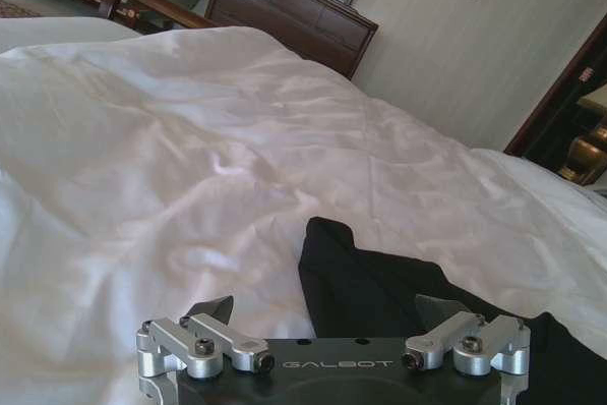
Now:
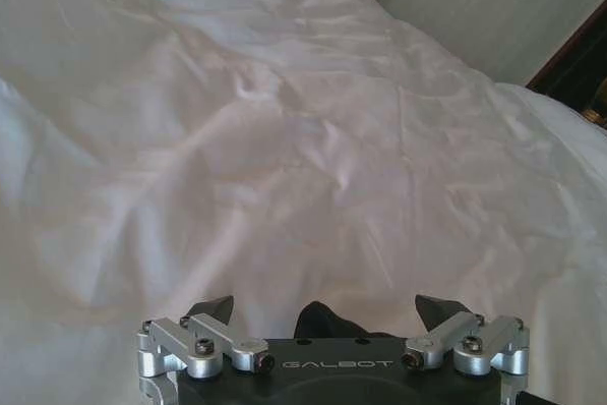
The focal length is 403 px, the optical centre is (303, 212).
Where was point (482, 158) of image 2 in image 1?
[454, 217]
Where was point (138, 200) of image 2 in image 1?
[113, 268]
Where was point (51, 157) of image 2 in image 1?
[35, 232]
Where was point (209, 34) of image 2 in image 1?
[192, 119]
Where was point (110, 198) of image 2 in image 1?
[87, 267]
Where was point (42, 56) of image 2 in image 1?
[34, 146]
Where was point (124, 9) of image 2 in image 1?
[112, 103]
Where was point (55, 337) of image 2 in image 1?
[24, 394]
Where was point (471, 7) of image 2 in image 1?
[443, 83]
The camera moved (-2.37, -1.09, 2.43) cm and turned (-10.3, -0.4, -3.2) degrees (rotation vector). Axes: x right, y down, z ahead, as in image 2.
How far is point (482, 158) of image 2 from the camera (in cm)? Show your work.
Same point in image 1: (454, 217)
Lens distortion: small
Corrected for the turn = (454, 217) rotated by (10.3, 0.4, 3.2) degrees = (461, 153)
Parallax in x = 461 - 482 = -21 px
Pixels from centre = 461 - 303 = 158 px
Depth = (focal length * move right - pixels from centre * move ahead) / parallax = (403 * (-2.37) - 158 * 2.43) / (-21) = (-955.11 - 383.94) / (-21) = -1339.05 / (-21) = 63.8 cm
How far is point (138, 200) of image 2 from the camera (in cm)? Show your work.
Same point in image 1: (113, 268)
Lens distortion: small
Corrected for the turn = (113, 268) rotated by (10.3, 0.4, 3.2) degrees = (117, 185)
Parallax in x = 117 - 138 = -21 px
Pixels from centre = 117 - 303 = -186 px
Depth = (focal length * move right - pixels from centre * move ahead) / parallax = (403 * (-2.37) - (-186) * 2.43) / (-21) = (-955.11 - (-451.98)) / (-21) = -503.13 / (-21) = 24.0 cm
